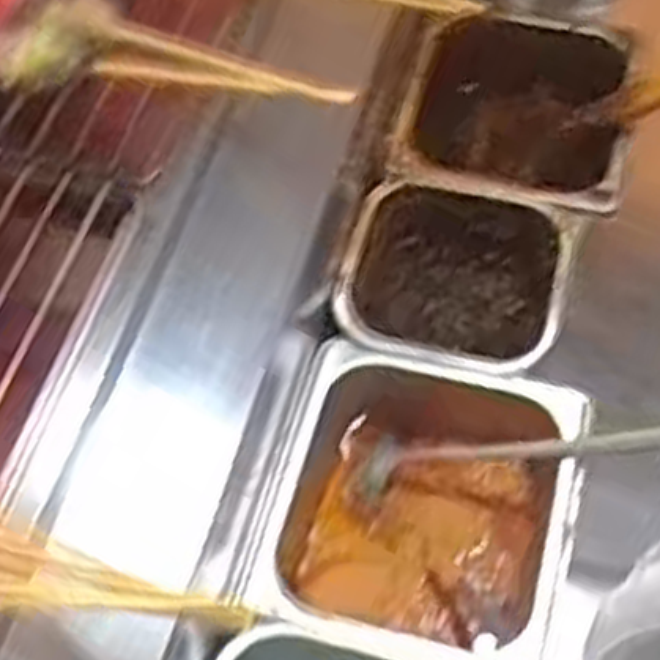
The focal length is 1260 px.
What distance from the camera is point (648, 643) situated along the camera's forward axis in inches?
18.31

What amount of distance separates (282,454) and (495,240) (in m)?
0.20

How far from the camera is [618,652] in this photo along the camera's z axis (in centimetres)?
47.1

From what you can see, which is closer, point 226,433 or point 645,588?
point 645,588

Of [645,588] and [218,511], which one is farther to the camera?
[218,511]

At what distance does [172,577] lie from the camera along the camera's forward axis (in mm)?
640

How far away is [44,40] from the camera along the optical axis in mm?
674

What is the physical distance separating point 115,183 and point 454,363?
0.23 m

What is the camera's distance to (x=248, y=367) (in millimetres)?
704

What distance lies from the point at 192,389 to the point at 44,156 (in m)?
0.14

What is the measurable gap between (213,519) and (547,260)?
268mm

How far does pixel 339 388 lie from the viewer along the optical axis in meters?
0.73

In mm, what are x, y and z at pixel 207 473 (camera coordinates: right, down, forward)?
(-64, 73, 670)

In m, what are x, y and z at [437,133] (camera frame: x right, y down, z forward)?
(0.087, -0.161, 1.010)

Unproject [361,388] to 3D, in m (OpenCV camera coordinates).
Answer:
(0.018, 0.033, 0.731)

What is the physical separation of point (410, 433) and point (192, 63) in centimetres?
24.4

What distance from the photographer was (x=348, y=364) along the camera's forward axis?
28.76 inches

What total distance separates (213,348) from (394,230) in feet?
0.56

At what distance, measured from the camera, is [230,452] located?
68.2cm

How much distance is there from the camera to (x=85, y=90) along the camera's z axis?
653 mm
